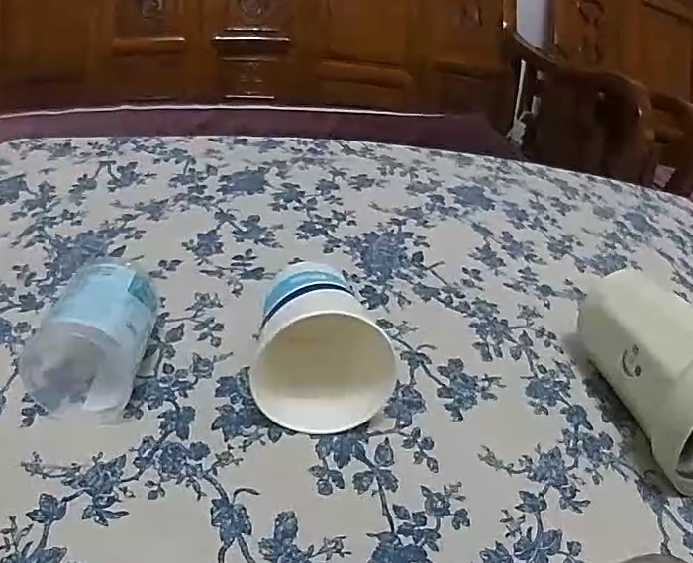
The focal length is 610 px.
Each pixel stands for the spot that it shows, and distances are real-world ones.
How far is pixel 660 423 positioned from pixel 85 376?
0.31 metres

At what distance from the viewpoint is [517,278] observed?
490 millimetres

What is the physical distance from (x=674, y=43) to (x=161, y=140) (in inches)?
55.56

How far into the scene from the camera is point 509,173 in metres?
0.72

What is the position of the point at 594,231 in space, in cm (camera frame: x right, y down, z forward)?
(26.7, -6.4, 62.1)

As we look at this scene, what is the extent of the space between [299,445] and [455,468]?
0.267 feet

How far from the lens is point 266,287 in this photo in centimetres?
41.5

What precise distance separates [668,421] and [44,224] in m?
0.47

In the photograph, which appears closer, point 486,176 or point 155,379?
point 155,379

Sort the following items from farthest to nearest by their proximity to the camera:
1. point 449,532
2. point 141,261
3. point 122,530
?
point 141,261, point 449,532, point 122,530

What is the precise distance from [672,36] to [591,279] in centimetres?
129.8

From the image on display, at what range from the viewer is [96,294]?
293 mm

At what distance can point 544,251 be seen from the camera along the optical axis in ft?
1.78

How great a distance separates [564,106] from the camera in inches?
42.50

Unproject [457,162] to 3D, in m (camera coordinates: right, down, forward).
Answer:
(0.136, -0.147, 0.725)

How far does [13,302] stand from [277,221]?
228 millimetres

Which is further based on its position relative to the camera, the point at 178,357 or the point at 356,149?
the point at 356,149

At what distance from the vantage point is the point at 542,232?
1.913ft

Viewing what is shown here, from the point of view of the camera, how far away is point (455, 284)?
1.518 feet

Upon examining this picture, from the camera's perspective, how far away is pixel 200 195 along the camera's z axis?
0.54 metres

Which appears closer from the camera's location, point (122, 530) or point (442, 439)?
point (122, 530)

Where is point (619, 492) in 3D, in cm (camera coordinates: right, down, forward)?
(15.4, 10.7, 29.8)

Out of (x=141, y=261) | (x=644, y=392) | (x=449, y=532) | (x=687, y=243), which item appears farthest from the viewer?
(x=687, y=243)
